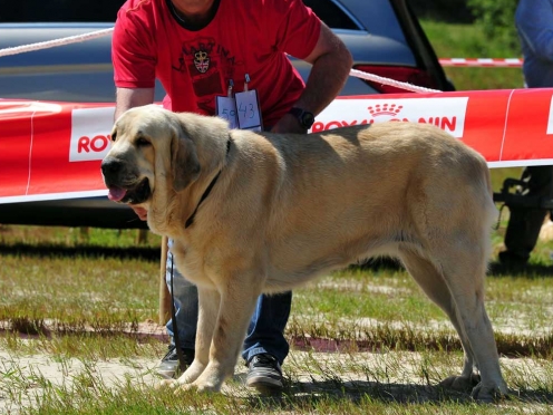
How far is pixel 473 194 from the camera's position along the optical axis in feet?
33.7

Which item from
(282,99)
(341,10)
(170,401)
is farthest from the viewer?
(341,10)

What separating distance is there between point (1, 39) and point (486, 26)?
45605 mm

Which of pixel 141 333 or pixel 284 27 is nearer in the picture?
pixel 284 27

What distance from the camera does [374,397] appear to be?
9.97m

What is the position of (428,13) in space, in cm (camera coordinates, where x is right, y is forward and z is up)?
(524, 7877, 666)

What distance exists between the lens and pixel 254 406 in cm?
957

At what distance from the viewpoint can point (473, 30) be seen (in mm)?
65405

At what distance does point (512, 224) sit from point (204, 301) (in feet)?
35.1

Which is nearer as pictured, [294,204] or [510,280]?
[294,204]

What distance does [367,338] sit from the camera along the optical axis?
41.5ft

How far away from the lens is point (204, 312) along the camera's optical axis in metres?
10.5

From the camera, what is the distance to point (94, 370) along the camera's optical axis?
1072 centimetres

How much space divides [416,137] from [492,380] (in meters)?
1.14

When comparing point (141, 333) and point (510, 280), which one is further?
point (510, 280)

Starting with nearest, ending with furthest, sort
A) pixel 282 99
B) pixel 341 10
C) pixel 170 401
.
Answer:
pixel 170 401 → pixel 282 99 → pixel 341 10

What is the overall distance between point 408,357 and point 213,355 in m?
2.21

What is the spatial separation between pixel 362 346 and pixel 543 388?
214cm

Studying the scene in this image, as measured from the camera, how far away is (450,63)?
2666 cm

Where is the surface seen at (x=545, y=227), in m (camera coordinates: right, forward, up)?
(3.02, 25.65, -0.22)

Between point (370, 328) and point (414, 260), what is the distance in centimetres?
236

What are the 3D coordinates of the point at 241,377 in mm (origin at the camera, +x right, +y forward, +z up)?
(-170, 11082, -823)

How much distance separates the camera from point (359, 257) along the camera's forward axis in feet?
34.2
